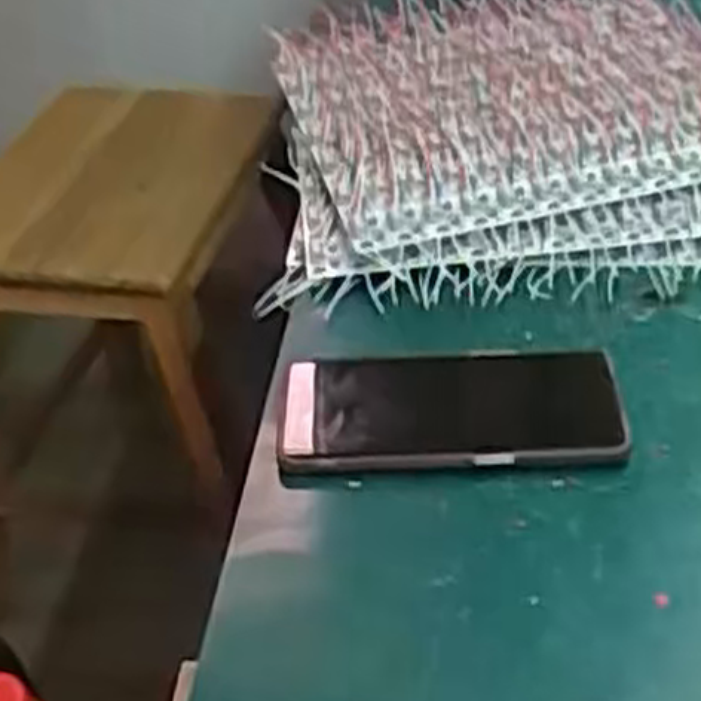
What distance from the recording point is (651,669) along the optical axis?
0.458 m

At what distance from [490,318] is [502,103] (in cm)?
18.3

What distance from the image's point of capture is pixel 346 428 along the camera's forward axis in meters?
0.561

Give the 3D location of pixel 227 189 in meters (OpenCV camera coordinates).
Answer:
(-0.120, -0.158, 1.159)

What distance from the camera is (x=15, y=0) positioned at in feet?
5.039

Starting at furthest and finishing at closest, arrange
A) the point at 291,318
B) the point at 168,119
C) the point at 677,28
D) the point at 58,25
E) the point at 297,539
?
the point at 58,25 > the point at 168,119 > the point at 677,28 > the point at 291,318 > the point at 297,539

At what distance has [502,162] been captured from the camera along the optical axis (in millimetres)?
698

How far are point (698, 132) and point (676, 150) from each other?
1.00 inches

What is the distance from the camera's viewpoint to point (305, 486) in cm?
54.7

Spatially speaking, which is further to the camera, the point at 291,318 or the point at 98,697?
the point at 98,697

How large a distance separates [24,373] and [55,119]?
53.8cm

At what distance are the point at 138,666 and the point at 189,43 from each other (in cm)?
69.9

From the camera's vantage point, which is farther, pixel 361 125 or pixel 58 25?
pixel 58 25

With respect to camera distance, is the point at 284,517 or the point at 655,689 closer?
the point at 655,689

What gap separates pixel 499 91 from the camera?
75.8 centimetres

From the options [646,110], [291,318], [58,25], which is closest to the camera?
[291,318]

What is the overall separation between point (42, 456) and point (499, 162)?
1.224 m

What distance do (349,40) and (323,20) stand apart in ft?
0.151

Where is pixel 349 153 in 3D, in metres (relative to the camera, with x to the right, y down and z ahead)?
(0.000, -0.122, 0.726)

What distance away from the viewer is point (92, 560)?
1.279 m

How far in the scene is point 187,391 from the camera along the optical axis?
44.48 inches

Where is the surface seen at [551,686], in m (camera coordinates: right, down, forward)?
(0.078, 0.130, 0.457)

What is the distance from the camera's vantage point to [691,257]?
0.646m
